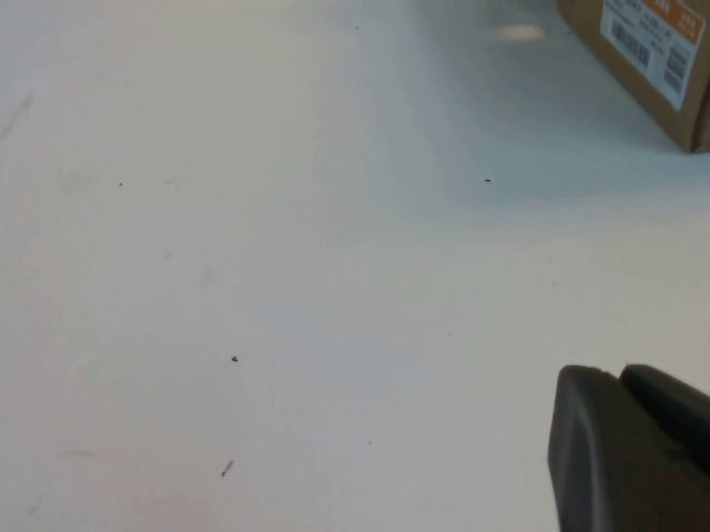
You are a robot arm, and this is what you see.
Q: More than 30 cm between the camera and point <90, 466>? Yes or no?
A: No.
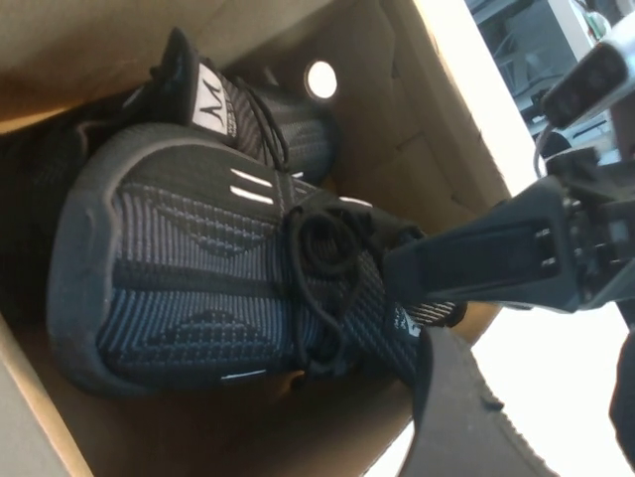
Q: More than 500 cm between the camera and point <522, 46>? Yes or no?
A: No.
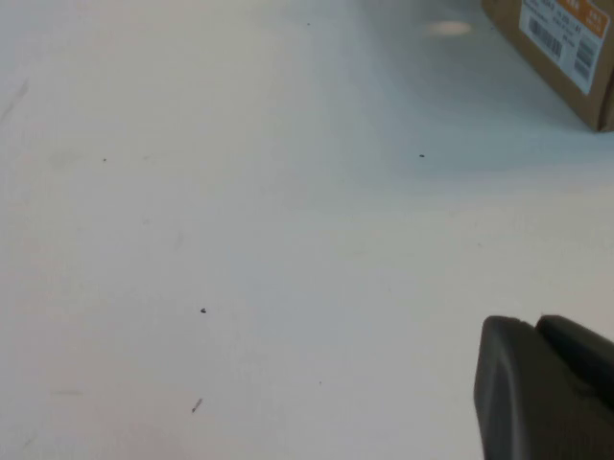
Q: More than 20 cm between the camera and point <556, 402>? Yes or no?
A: No.
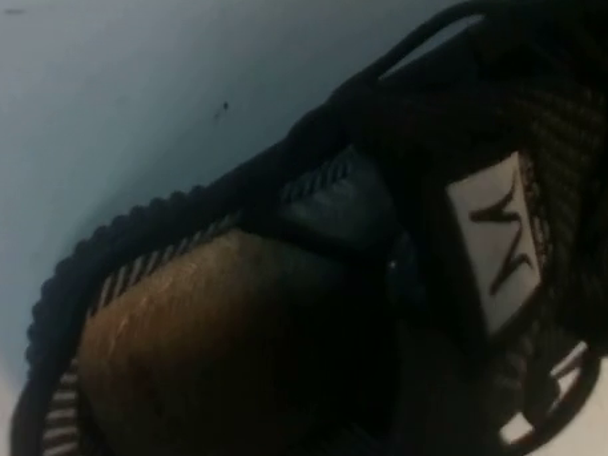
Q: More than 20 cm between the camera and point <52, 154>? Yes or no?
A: Yes.
